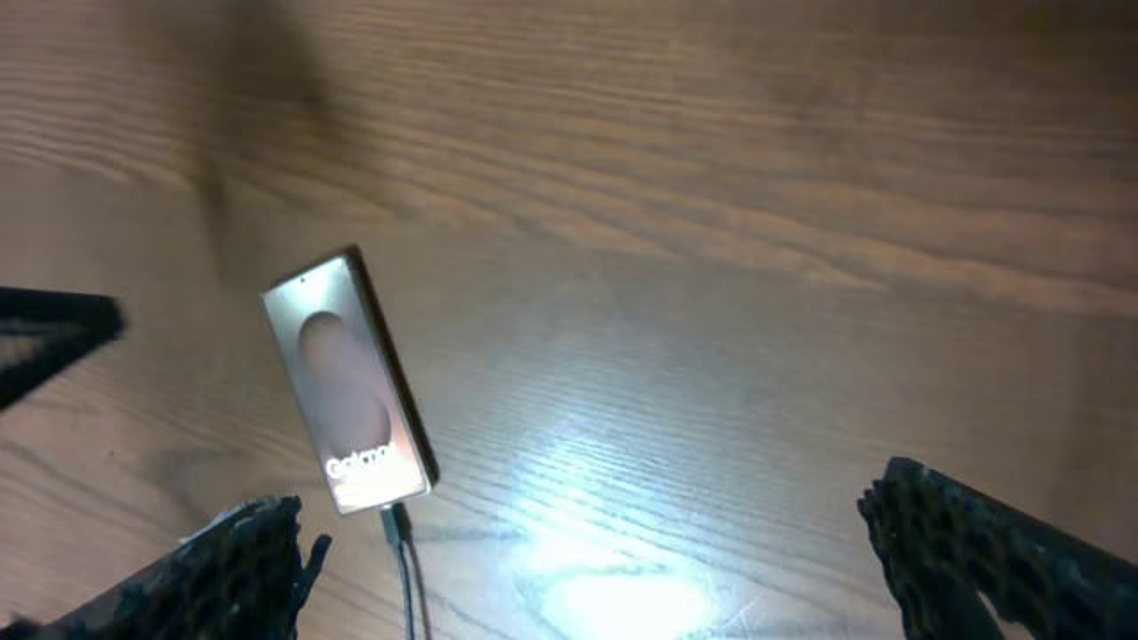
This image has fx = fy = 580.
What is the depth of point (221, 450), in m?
0.418
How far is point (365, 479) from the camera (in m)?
0.376
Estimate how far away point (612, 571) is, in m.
0.344
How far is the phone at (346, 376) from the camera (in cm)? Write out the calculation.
Physical size ≈ 16.3 cm
Endpoints: (309, 267), (390, 504)
Apparent size = sqrt((390 - 309)^2 + (504 - 267)^2) = 250 px
Distance from the camera = focal length * physical size / apparent size = 580 * 16.3 / 250 = 37.8 cm
